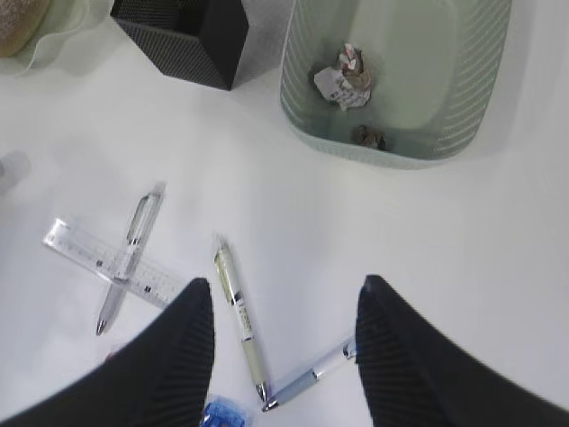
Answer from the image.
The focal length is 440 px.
Distance between the surface at (x=85, y=152) and the surface at (x=334, y=208) please
Give it in cm. Leave out the unit.
25

How far off is the surface at (x=369, y=381) from whoever took this picture (cm)? Leave out the unit.
11

Say how far the surface at (x=369, y=381) is from the surface at (x=411, y=373). Give it in cm. Leave out the unit.
3

Depth reading at the surface at (x=334, y=208) (cm)? Leave out the unit.
40

In this photo, does the surface at (x=254, y=148) lie less than 20 cm from the point the shot was taken from? Return a boolean.
false

For this image, determine the depth of the surface at (x=192, y=344). Give it in cm. Leave out the unit.
10

Measure the straight-line distance from the surface at (x=254, y=148) to the surface at (x=192, y=344). Give it in cm. Leave out the unit.
34

